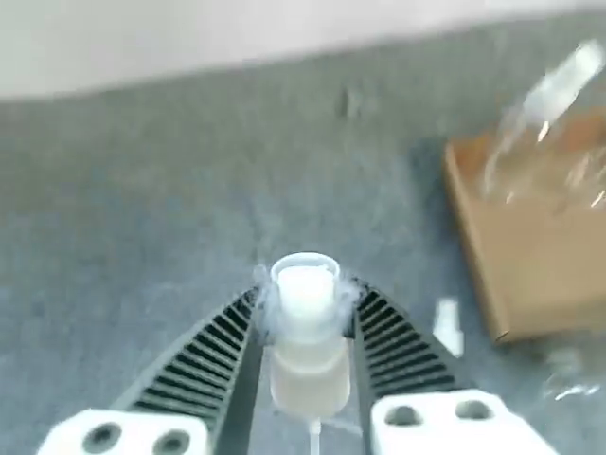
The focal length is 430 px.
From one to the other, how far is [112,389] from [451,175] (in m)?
0.335

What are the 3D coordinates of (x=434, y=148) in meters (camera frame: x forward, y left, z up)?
(0.383, -0.118, 0.070)

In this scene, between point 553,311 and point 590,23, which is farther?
point 590,23

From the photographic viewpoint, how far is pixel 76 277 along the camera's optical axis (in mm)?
411

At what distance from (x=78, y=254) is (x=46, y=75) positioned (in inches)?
8.53

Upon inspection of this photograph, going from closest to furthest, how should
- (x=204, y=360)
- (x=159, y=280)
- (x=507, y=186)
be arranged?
(x=204, y=360) → (x=507, y=186) → (x=159, y=280)

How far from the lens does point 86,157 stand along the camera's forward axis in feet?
1.502

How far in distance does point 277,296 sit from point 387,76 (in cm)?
34.7

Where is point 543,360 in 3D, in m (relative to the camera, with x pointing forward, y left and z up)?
(0.313, -0.175, -0.098)

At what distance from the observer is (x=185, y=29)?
1.411 feet

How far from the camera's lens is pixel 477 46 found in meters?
0.405

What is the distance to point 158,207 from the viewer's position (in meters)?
0.418

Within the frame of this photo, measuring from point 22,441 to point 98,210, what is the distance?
0.214 metres

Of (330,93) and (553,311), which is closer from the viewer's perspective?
(553,311)

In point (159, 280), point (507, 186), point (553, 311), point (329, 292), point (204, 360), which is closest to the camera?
point (204, 360)

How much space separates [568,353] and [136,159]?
0.418 m

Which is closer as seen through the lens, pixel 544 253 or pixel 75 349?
pixel 544 253

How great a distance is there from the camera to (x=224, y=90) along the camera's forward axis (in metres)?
0.447

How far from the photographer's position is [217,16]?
41.7cm

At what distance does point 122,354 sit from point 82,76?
0.312m

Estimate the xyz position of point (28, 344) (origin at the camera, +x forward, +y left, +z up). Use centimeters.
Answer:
(39.7, 25.3, -10.9)

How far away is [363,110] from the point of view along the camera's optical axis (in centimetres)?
40.9

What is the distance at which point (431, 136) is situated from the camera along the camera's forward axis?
38.7 cm
